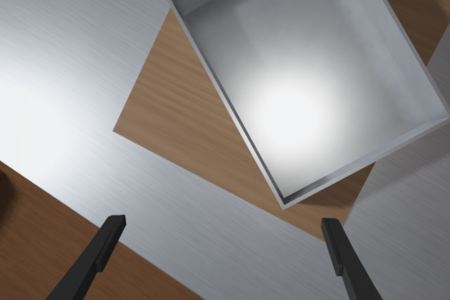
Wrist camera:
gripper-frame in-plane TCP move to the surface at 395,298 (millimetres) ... right: 182, then down: 239
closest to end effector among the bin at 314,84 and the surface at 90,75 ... bin
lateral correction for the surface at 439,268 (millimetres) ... right: 228
